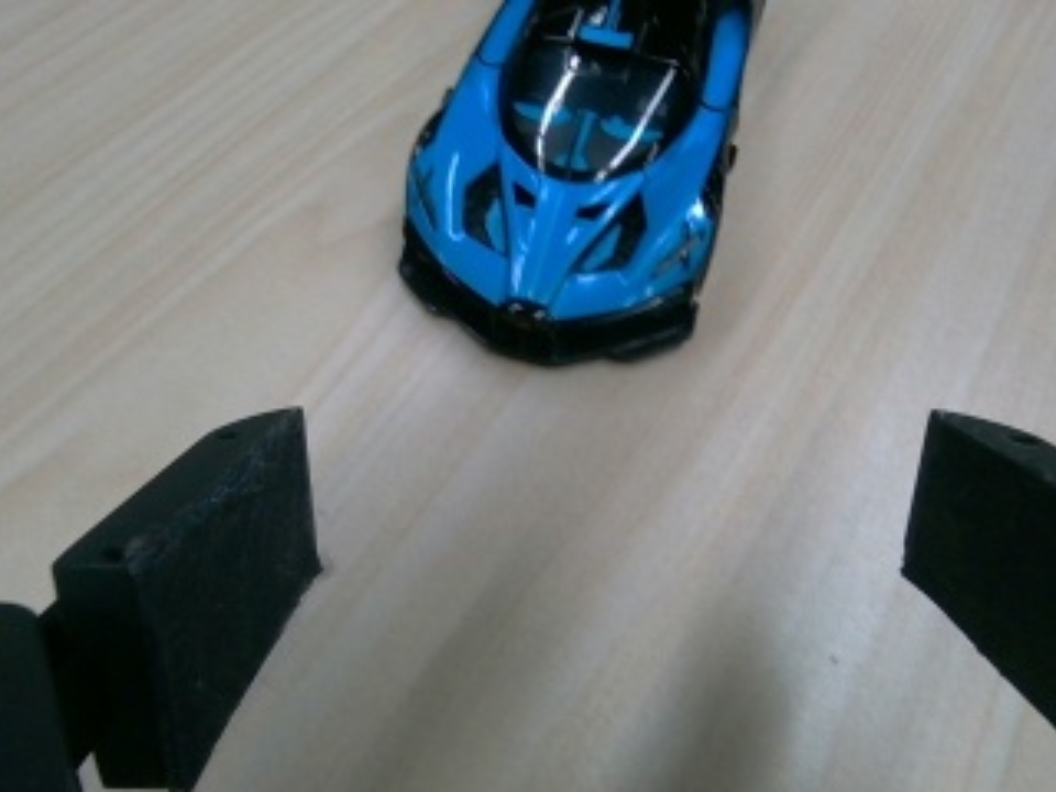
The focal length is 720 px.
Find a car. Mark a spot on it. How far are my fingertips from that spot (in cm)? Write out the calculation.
Where the fingertips would meet: at (609, 443), depth: about 11.4 cm
Car: at (575, 183), depth: about 15.0 cm
Forward = object depth - fingertip depth = 15.0 - 11.4 = 3.6 cm
Right of the fingertips: about -0.4 cm
Down from the fingertips: about -5.2 cm
Distance = sqrt(forward^2 + right^2 + down^2) = sqrt(3.6^2 + (-0.4)^2 + (-5.2)^2) = 6.3 cm
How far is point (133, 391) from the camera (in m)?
0.15
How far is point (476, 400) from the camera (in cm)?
15.1
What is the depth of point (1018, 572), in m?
0.07
